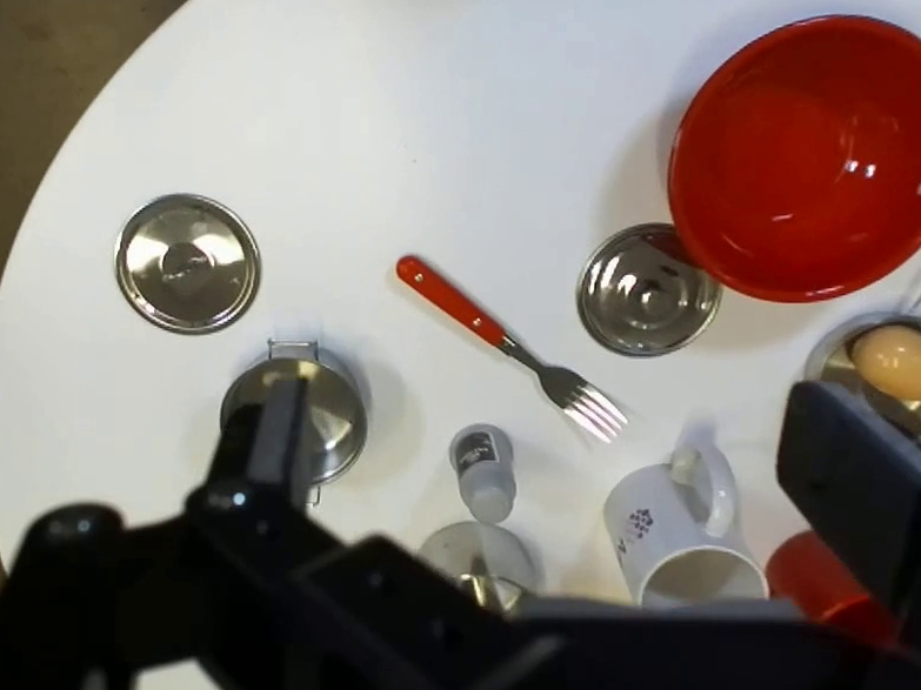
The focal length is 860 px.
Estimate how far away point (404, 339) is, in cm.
60.2
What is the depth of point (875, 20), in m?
0.467
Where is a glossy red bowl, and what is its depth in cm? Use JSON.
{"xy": [820, 161], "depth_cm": 53.8}
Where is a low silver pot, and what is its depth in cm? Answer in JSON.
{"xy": [338, 416], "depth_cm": 59.4}
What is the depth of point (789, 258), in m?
0.541
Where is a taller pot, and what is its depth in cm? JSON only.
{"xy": [476, 553], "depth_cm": 62.2}
